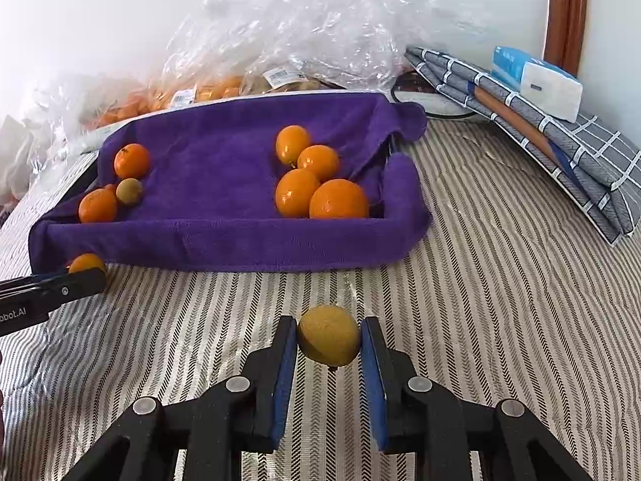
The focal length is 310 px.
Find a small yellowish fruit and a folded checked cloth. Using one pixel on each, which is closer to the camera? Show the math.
Small yellowish fruit: at (329, 335), depth ≈ 10.7 cm
Folded checked cloth: at (574, 156), depth ≈ 19.4 cm
Compare the depths: 10.7 < 19.4
Answer: small yellowish fruit
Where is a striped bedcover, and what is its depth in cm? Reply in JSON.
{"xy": [523, 282], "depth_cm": 17.3}
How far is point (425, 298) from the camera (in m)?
0.174
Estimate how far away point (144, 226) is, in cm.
18.3
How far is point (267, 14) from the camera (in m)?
0.359
